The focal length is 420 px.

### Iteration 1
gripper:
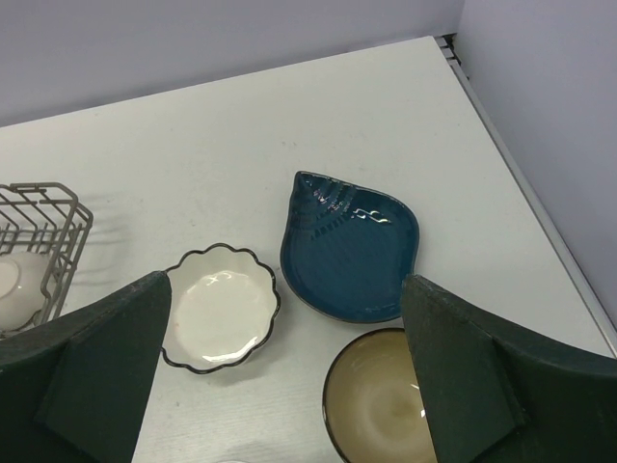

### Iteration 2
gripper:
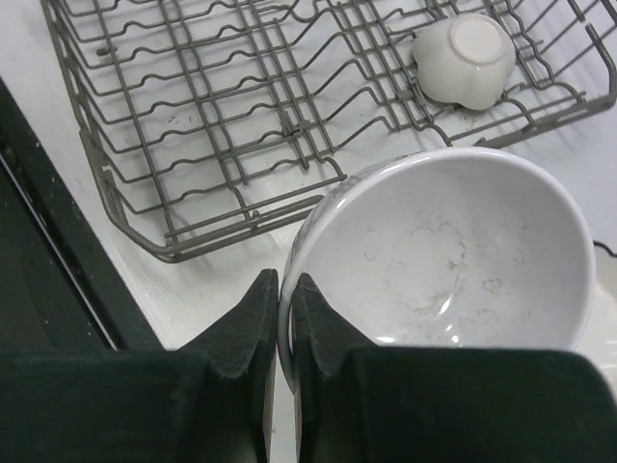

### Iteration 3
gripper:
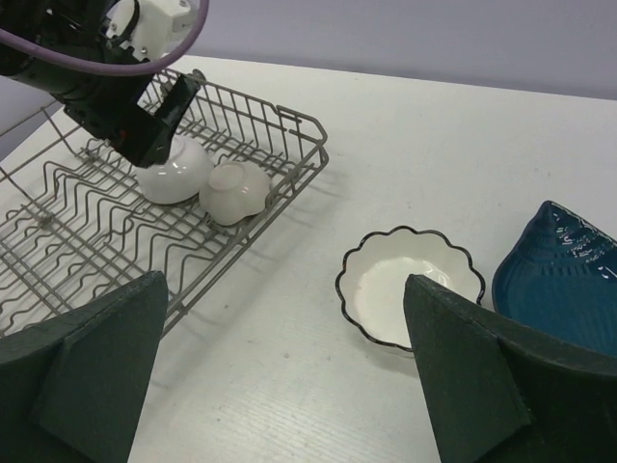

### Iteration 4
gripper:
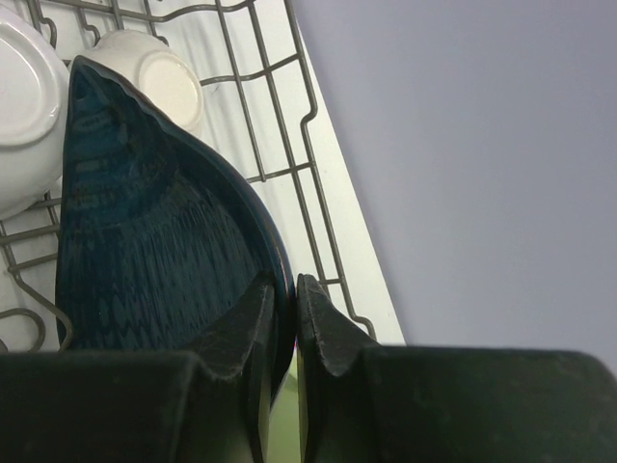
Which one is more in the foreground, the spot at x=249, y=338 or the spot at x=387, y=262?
spot at x=249, y=338
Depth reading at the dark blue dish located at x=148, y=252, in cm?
18.0
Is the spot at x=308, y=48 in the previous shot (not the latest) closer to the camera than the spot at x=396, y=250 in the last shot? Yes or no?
No.
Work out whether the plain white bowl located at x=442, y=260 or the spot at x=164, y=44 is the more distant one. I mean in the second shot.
spot at x=164, y=44
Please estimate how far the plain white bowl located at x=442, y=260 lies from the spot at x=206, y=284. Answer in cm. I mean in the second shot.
21.9
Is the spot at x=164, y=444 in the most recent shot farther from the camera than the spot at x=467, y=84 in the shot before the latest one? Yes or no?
No.
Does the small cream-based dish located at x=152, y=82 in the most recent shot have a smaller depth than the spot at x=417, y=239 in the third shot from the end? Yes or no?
No.
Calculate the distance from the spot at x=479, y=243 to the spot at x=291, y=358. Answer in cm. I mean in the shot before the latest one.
24.9
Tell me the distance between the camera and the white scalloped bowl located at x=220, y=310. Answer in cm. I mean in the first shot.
46.7
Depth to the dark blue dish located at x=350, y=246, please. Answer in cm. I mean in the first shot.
48.4
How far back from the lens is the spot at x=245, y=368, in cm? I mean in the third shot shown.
42.7
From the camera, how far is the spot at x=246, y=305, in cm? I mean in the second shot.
10.8
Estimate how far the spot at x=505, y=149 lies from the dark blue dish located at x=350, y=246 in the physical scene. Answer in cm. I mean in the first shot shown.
26.9
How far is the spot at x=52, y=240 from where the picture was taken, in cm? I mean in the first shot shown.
54.2
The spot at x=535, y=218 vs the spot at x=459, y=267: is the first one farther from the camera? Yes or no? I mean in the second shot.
No.
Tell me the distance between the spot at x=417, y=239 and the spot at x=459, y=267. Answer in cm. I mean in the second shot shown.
2.4
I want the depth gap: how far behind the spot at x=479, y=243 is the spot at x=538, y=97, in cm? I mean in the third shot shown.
14.3
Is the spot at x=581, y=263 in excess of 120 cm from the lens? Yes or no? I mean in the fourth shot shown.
No.
